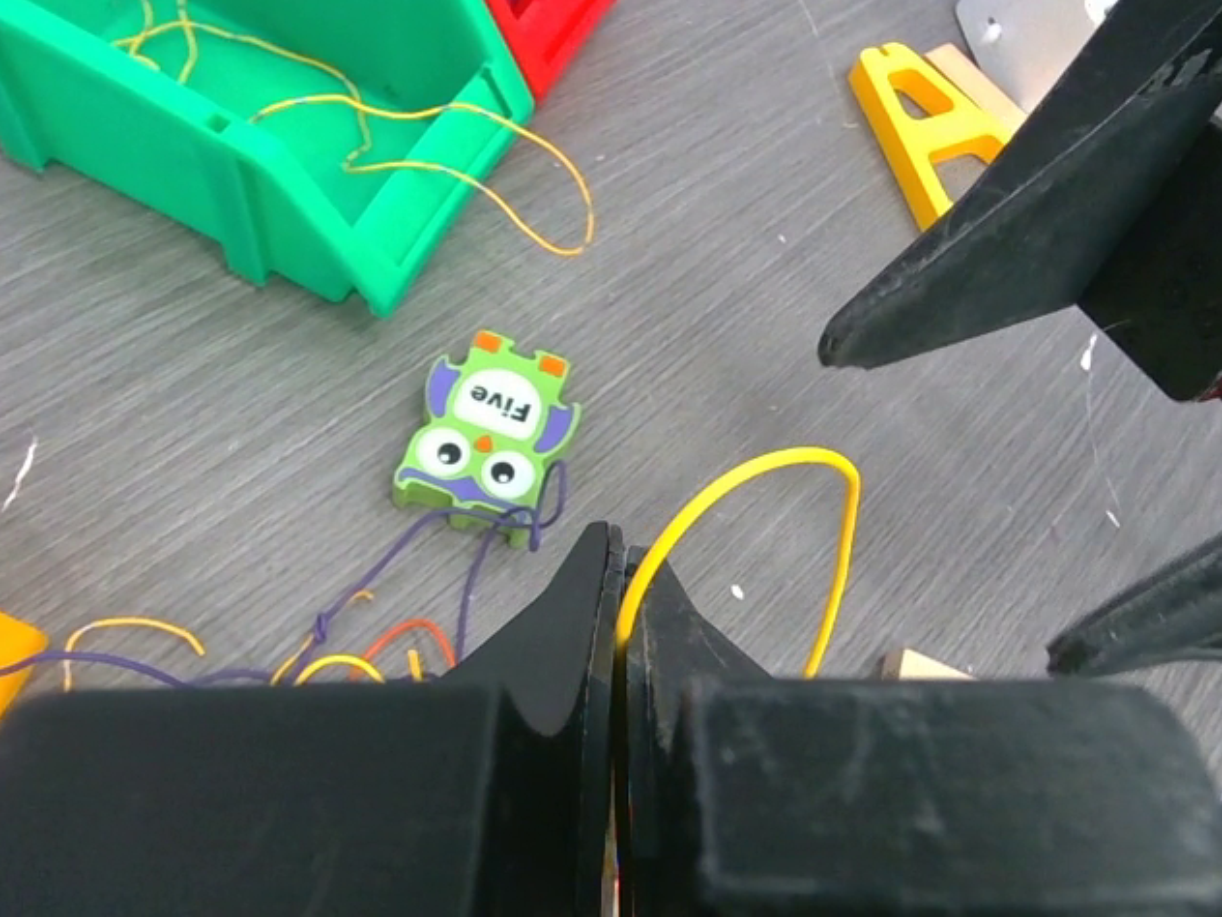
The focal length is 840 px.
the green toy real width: 4.8 cm
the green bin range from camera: 26.7 cm
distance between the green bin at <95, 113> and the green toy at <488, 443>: 16.4 cm
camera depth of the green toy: 28.8 cm
